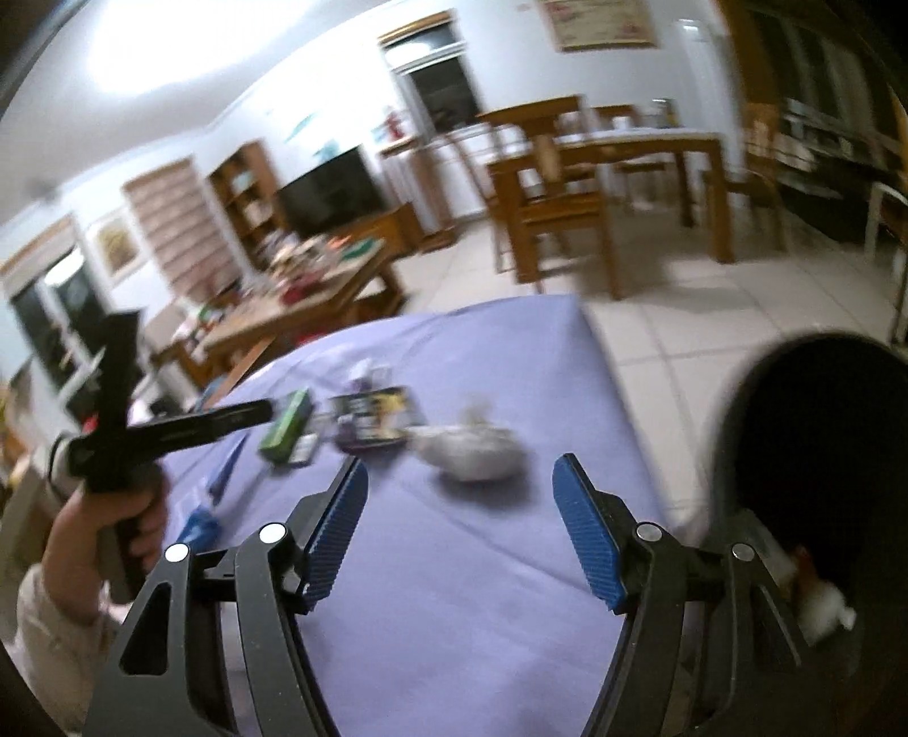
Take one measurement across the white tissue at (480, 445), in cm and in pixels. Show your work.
Real size ≈ 5.6 cm
Endpoints: (428, 463), (513, 434)
Apparent size = √((513 − 428)² + (463 − 434)²) = 90 px
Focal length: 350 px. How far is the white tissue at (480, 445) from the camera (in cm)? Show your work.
Distance from the camera = focal length × real size / apparent size = 350 × 5.6 / 90 = 21.8 cm
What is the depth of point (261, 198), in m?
3.14
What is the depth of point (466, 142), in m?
2.77
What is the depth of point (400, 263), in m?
3.08
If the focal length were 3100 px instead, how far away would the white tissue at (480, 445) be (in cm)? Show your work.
Distance from the camera = focal length × real size / apparent size = 3100 × 5.6 / 90 = 192.9 cm
